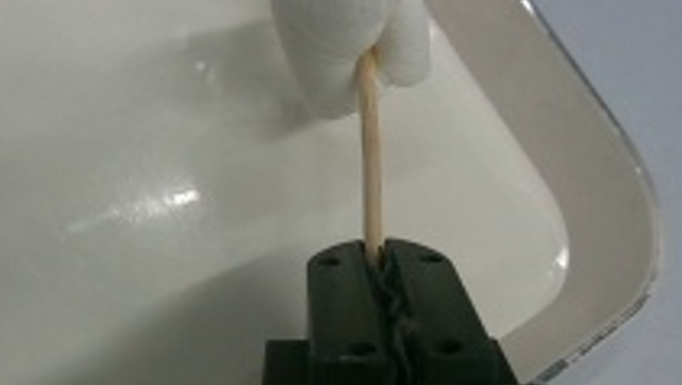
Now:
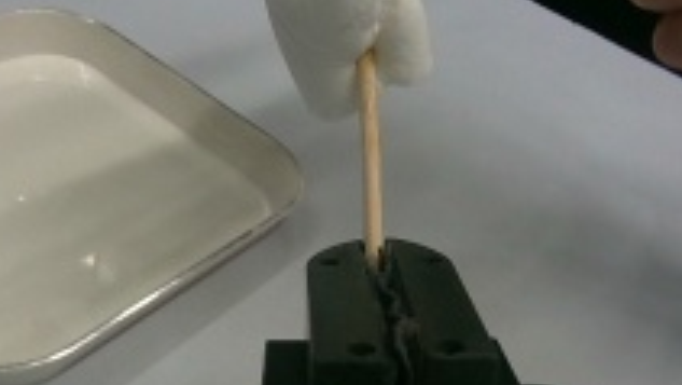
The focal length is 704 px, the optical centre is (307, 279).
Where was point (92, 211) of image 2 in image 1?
[264, 192]
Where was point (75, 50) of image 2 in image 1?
out of view
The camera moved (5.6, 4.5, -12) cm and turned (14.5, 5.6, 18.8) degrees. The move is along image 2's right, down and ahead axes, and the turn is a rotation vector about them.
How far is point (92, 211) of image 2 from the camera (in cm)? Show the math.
Same point in image 1: (264, 192)
Lens distortion: small
With the camera's turn undone = (264, 192) rotated by (-14.5, -5.6, -18.8) degrees = (198, 398)
Parallax in y = 398 − 211 = 187 px
Pixels from centre = 398 − 279 = 119 px
Depth = (focal length × move down − pixels from centre × move ahead) / parallax = (704 × 4.5 − 119 × (-12)) / 187 = (3168 − (-1428)) / 187 = 4596 / 187 = 24.6 cm
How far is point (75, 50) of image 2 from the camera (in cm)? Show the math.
Same point in image 1: out of view, so can't triangulate
Estimated depth ≈ 30.2 cm
